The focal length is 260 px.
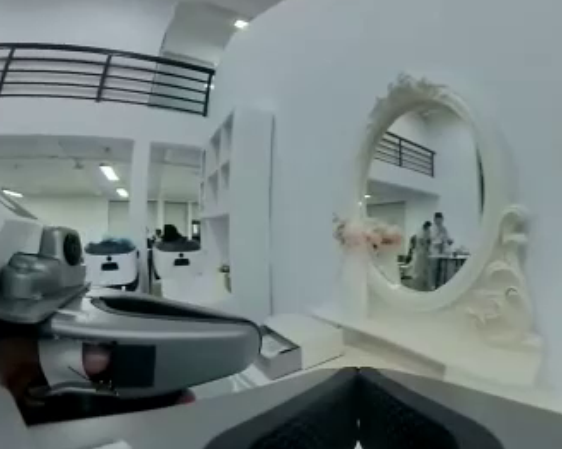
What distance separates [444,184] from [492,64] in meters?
0.36

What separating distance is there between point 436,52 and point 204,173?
1.93 metres

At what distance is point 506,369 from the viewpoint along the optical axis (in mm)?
330

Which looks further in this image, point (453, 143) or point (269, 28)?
point (269, 28)

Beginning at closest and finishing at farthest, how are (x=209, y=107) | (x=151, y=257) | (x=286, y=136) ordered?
(x=286, y=136) < (x=151, y=257) < (x=209, y=107)

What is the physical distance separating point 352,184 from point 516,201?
0.55 metres

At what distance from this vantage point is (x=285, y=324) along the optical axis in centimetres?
80.5

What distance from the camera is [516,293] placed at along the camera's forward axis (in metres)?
0.39

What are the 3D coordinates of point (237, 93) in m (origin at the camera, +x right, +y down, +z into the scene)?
(-0.476, -1.286, 2.517)

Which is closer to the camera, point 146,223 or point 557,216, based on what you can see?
point 557,216

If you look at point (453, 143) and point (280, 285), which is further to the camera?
point (280, 285)

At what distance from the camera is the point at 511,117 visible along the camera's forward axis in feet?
1.37

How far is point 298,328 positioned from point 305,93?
114.7 cm

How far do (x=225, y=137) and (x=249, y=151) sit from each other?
0.829 ft

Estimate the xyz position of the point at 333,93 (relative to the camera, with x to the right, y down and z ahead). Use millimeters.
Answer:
(206, -586, 1077)

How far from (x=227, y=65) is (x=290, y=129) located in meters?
2.45

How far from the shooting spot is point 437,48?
599 mm

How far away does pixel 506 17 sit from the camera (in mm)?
398

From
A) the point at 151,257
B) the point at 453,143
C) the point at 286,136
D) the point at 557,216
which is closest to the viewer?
the point at 557,216

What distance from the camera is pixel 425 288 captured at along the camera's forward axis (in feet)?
2.17

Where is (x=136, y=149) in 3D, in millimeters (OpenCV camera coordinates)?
(-1920, -958, 3349)

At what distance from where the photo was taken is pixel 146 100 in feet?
11.58

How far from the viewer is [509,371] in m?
0.32
